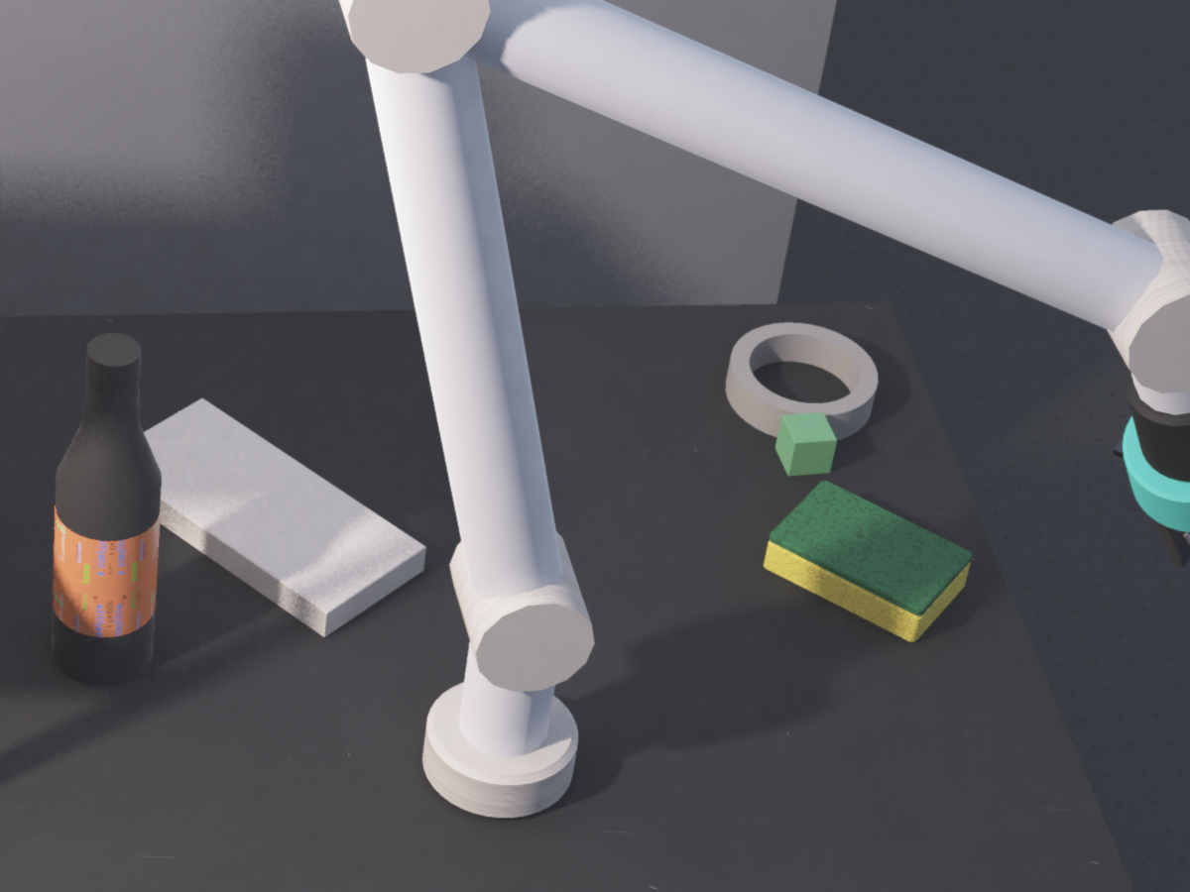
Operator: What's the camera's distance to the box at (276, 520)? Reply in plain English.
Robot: 204 cm.
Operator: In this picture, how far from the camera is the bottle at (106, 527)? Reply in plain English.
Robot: It's 186 cm away.
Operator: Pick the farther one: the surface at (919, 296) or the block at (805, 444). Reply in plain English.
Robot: I think the surface at (919, 296).
